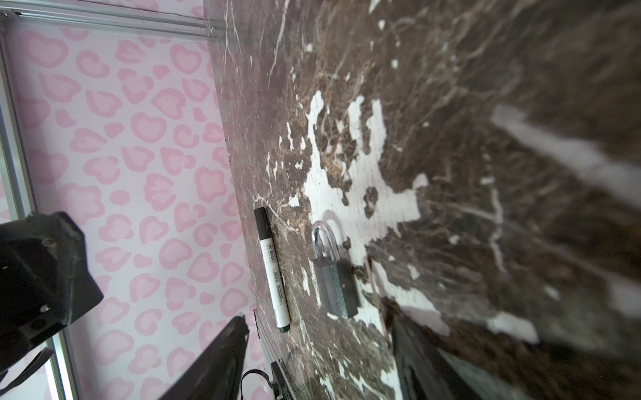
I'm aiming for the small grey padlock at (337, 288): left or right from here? Right, judging by the image.
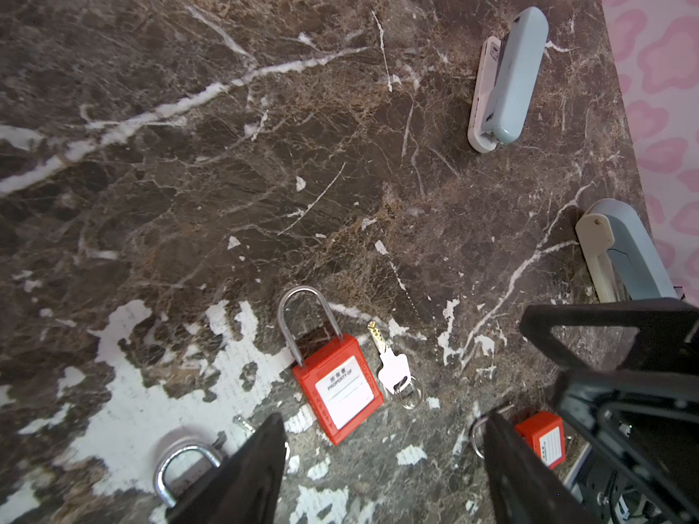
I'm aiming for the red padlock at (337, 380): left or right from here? Left, judging by the image.
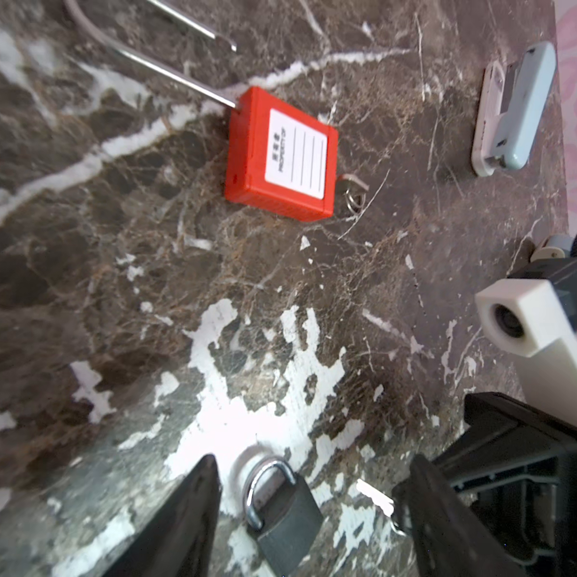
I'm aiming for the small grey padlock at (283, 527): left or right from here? Left, judging by the image.
